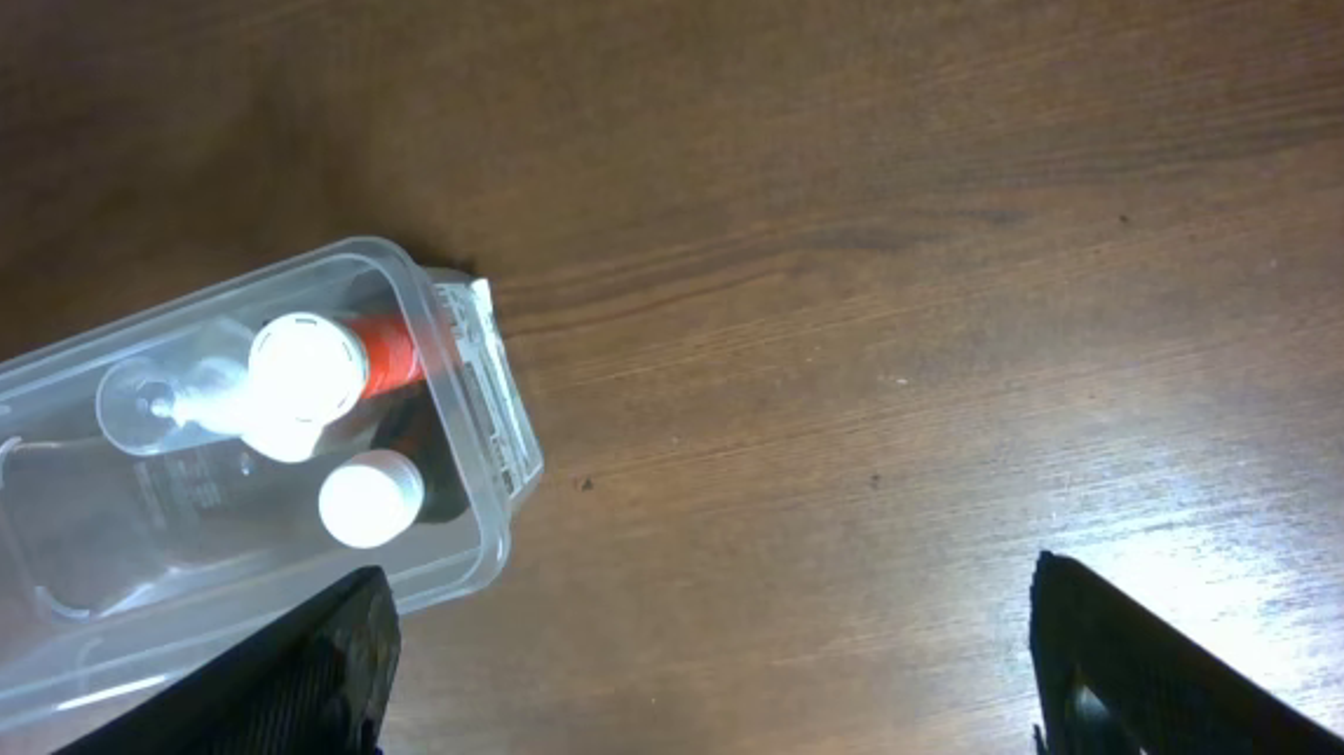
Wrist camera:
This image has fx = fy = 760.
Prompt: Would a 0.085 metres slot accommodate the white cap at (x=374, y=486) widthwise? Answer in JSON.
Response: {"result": true}

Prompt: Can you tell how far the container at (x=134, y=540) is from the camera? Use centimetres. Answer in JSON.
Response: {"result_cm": 39.2}

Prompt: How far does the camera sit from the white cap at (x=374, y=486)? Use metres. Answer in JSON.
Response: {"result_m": 0.253}

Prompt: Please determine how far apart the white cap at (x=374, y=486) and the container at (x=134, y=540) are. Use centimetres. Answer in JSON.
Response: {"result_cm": 23.6}

